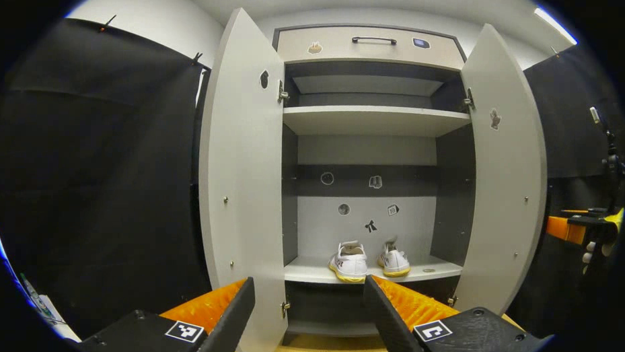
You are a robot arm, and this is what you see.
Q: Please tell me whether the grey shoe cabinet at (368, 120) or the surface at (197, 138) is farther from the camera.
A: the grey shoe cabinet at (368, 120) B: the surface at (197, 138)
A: B
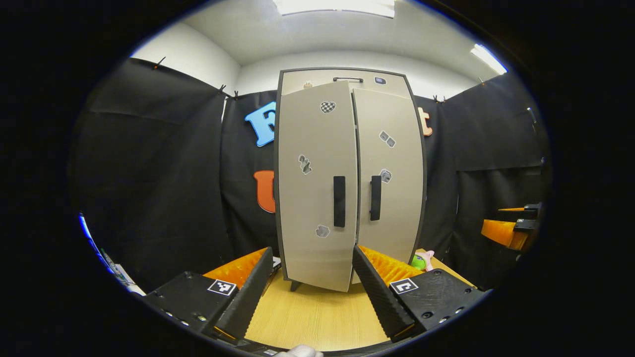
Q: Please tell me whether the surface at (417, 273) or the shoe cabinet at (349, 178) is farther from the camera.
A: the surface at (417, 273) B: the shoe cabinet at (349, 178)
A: B
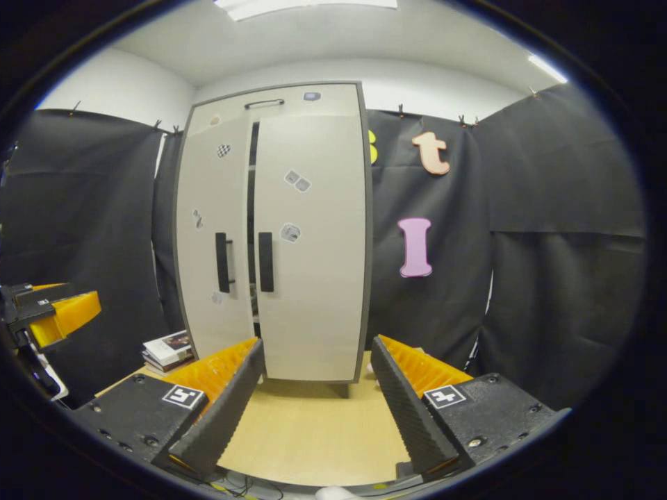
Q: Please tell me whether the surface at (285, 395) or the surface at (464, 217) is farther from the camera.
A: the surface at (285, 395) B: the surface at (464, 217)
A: B
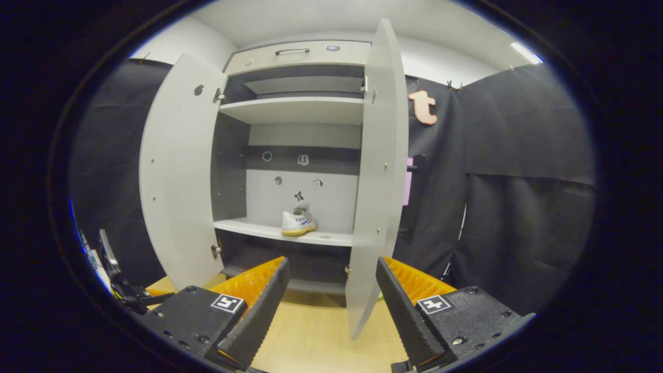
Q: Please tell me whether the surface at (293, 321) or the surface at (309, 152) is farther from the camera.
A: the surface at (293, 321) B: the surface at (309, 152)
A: B
